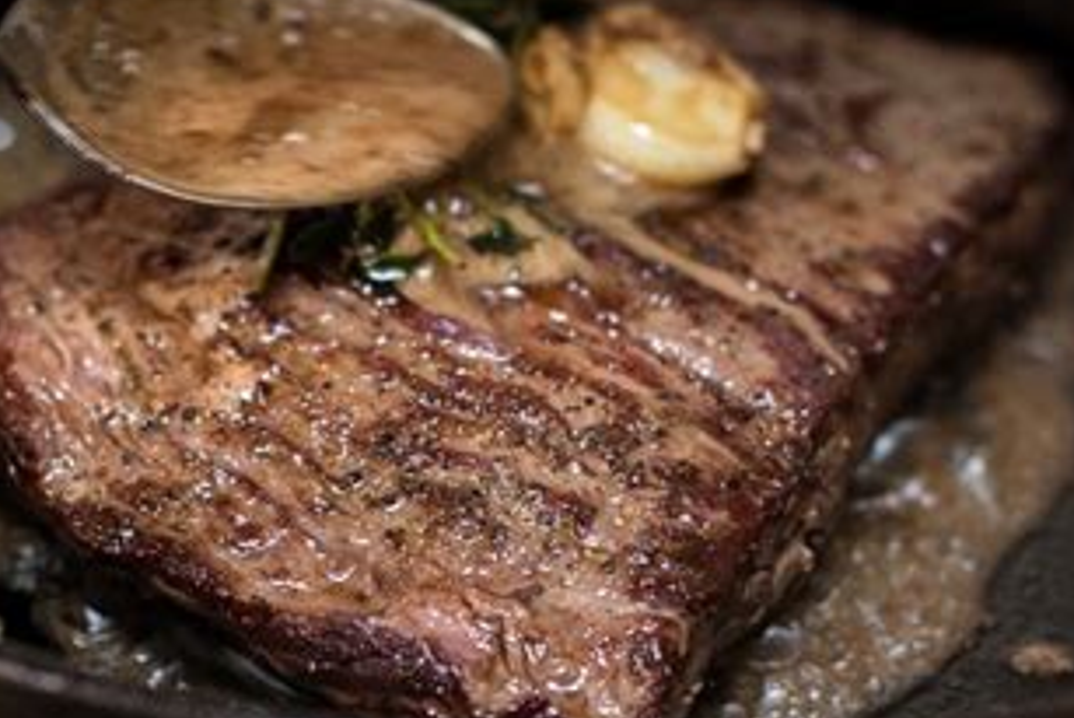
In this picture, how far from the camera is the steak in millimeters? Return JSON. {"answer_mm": 428}
